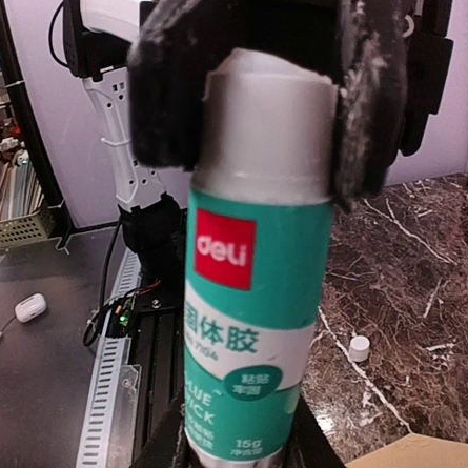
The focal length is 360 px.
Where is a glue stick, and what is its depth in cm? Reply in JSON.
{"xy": [261, 207], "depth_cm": 4.5}
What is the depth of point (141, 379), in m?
0.411
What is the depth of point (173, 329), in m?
0.482
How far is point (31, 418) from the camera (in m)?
0.364
